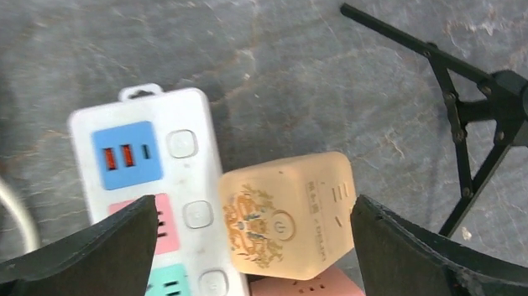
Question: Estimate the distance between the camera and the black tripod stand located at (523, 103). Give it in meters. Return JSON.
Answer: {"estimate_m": 0.183}

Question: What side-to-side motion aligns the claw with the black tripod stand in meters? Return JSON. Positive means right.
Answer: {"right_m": 0.136}

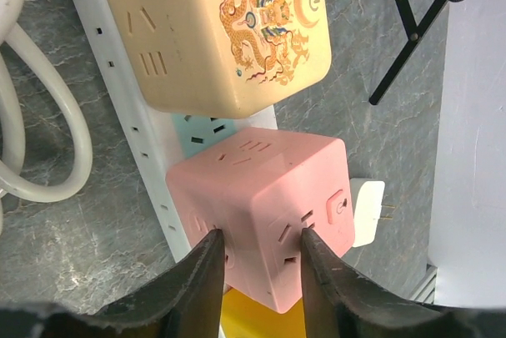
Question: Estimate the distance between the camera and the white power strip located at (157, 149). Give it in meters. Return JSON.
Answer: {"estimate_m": 0.164}

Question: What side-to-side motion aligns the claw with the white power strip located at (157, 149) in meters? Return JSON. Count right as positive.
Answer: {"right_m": -0.047}

